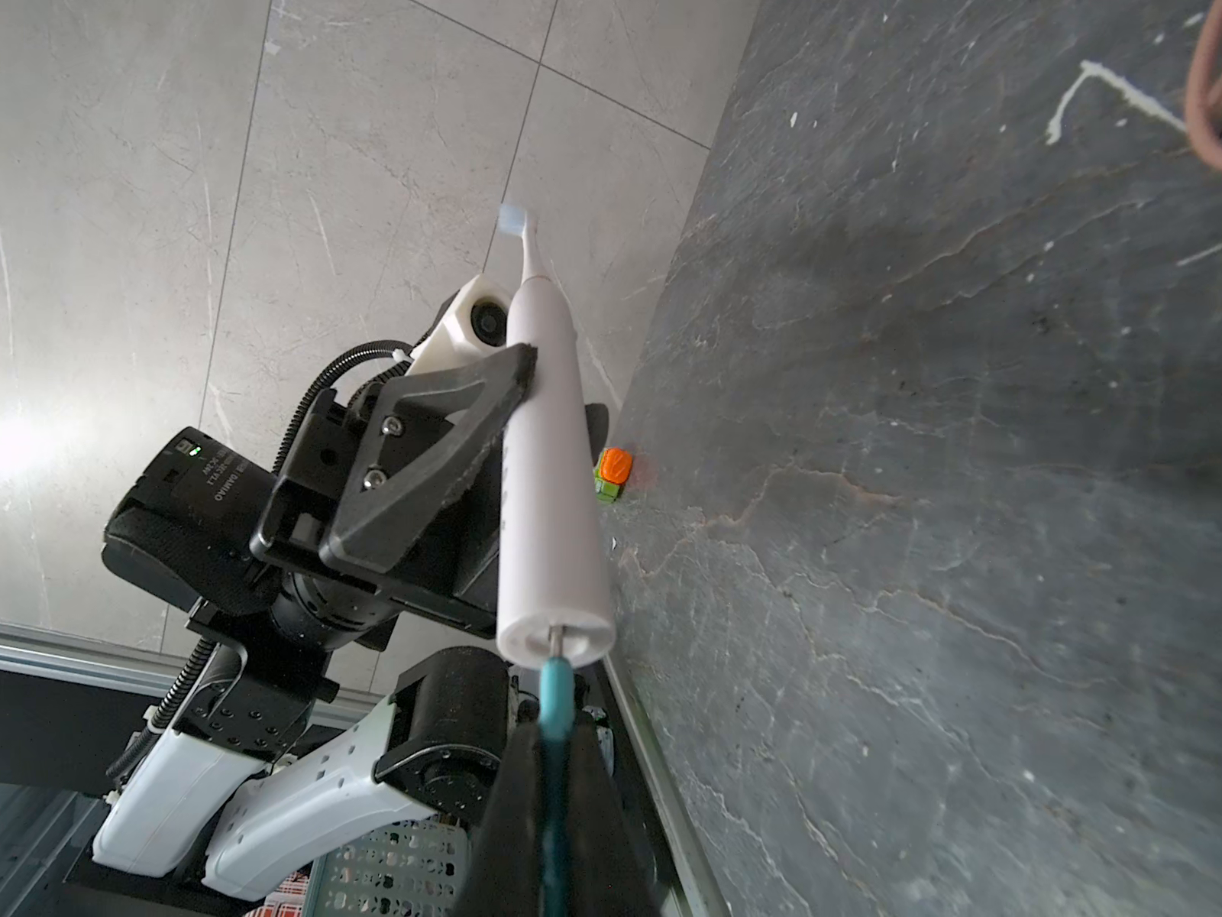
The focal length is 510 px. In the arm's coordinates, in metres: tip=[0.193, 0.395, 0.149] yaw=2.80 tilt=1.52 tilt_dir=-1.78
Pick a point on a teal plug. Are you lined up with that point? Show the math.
Teal plug: pixel (557, 691)
Where the gripper would land, going straight down: (1090, 875)
Offset right in the picture ~ 0.012 m, ignoring height (the point only appears left of the landing spot because of the viewpoint)
Offset up in the picture ~ 0.003 m
Picture right, in the arm's axes = (cos(yaw), sin(yaw)) = (cos(2.80), sin(2.80)) = (-0.942, 0.335)
Picture up, in the arm's axes = (-sin(yaw), cos(yaw)) = (-0.335, -0.942)
Move = offset right * picture right + offset up * picture up = 0.012 * (-0.942, 0.335) + 0.003 * (-0.335, -0.942) = (-0.012, 0.001) m
New position = tip + move = (0.193, 0.395) + (-0.012, 0.001) = (0.181, 0.396) m
Length of the move = sqrt((-0.012)**2 + 0.001**2) = 0.012 m
Lined up (within 0.02 m)? 0.012 < 0.02, so yes
